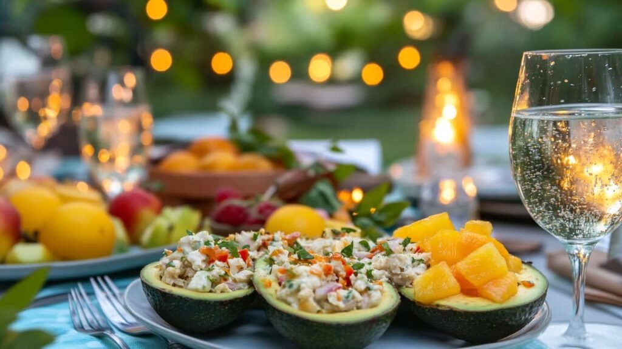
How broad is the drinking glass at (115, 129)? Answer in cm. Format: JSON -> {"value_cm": 8.5}
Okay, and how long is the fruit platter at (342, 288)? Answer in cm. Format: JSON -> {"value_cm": 31.6}
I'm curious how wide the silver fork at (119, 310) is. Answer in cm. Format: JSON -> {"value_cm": 2.0}
